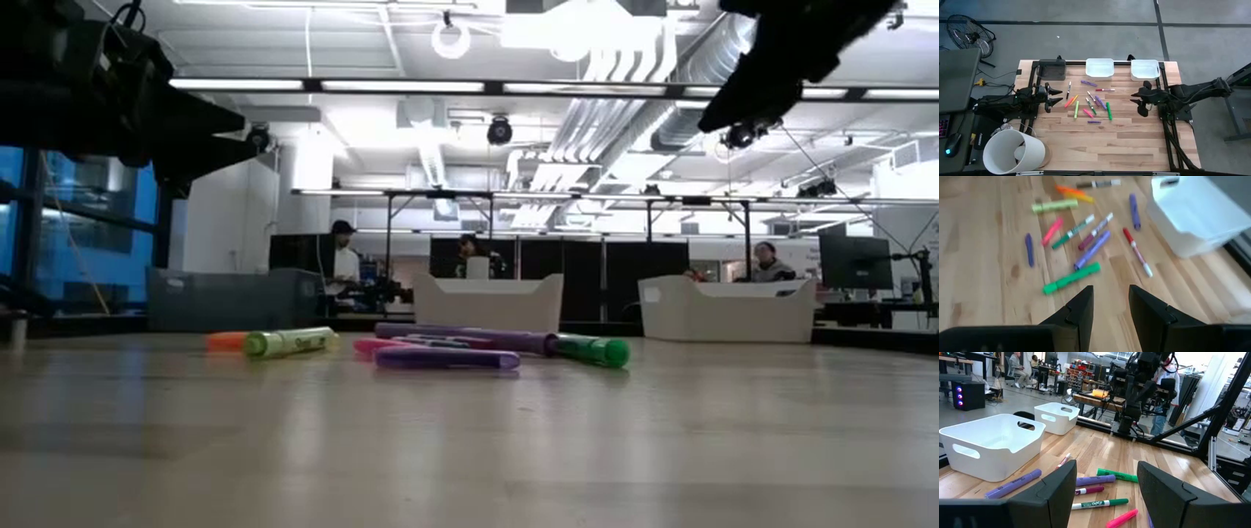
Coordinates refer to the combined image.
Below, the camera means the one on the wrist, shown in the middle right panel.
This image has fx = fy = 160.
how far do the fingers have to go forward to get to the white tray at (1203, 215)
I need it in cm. About 32.0 centimetres
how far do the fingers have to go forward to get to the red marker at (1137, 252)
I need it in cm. About 24.9 centimetres
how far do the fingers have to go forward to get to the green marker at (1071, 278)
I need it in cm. About 18.4 centimetres
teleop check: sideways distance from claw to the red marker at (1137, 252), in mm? 78 millimetres to the right
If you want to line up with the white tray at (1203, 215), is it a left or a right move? Right
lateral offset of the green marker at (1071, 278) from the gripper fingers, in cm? 6.2 centimetres to the left
